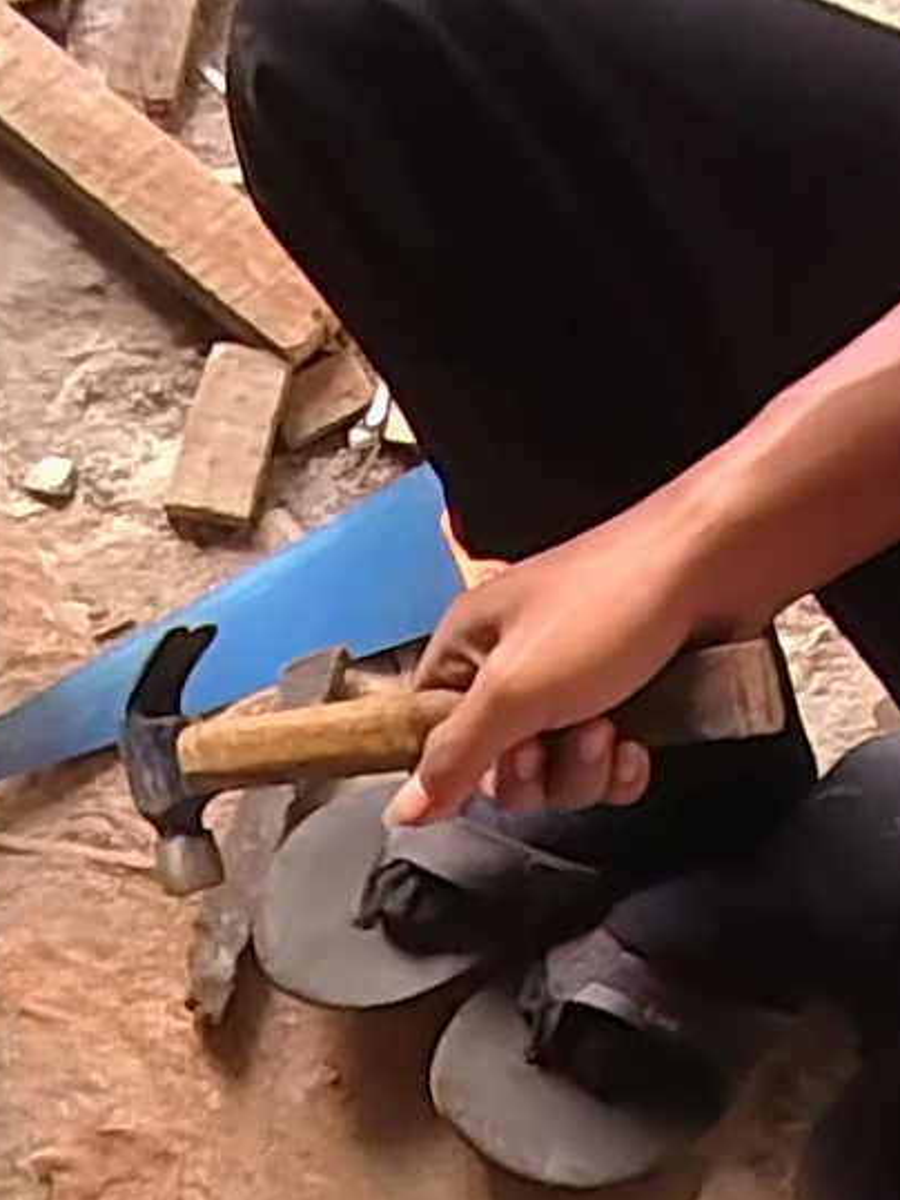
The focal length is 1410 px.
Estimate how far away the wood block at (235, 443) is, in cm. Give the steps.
Edges: (249, 346), (200, 544)
Real size across the line of sight ~ 12.0 cm
Apparent size = sqrt((249 - 200)**2 + (544 - 346)**2) = 204 px
Depth = focal length * real size / apparent size = 1410 * 12.0 / 204 = 82.9 cm
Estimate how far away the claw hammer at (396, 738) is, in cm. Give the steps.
Edges: (136, 810), (768, 638)
Real size across the line of sight ~ 21.9 cm
Apparent size = sqrt((768 - 136)**2 + (810 - 638)**2) = 655 px
Depth = focal length * real size / apparent size = 1410 * 21.9 / 655 = 47.1 cm
